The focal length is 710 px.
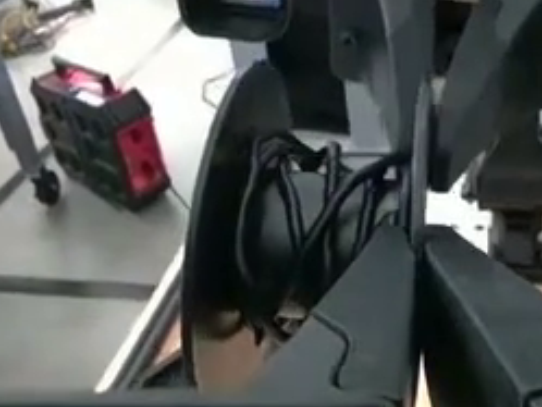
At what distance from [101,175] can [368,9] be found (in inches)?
91.82

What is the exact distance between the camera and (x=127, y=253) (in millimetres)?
2212

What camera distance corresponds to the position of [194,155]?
262.6cm

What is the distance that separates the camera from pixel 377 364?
65 millimetres

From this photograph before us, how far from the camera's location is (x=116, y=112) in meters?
2.205

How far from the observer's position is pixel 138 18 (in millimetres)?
4056

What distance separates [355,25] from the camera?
17.4 centimetres

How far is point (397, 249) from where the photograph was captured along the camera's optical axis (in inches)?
3.71

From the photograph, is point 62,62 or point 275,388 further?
point 62,62

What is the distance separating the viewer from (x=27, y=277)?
86.57 inches

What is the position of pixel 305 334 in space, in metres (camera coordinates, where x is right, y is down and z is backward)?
(0.004, 0.013, -0.072)

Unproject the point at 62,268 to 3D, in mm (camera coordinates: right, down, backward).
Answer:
(-613, 188, -2209)

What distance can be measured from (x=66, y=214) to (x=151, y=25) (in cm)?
177.5

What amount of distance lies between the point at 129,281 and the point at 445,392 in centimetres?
206.1

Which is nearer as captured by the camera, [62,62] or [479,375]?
[479,375]

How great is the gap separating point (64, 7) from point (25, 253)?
2.260m

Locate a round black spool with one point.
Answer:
(273, 210)
